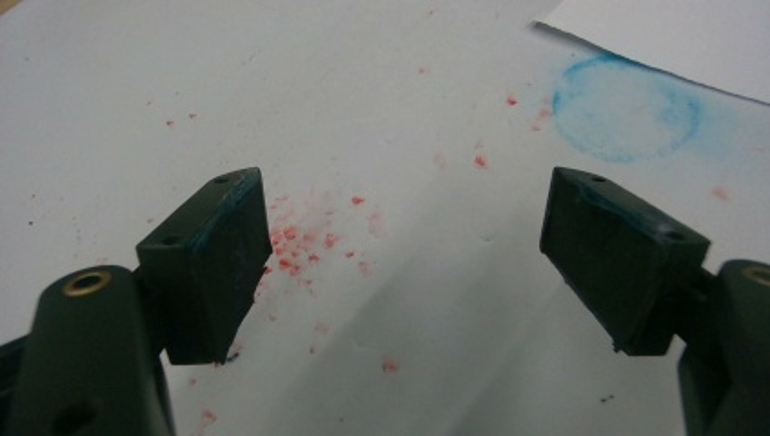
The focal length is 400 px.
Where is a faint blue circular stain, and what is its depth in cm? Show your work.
Pixel: (625, 109)
Edges: (556, 87), (687, 139)
Span in pixels = √((687 − 556)² + (139 − 87)²) = 141 px
True span ≈ 4.6 cm
Depth = focal length × true span ÷ span in pixels = 400 × 4.6 ÷ 141 = 13.0 cm
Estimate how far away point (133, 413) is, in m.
0.048
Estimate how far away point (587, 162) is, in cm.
13.0
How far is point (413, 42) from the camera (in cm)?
17.5
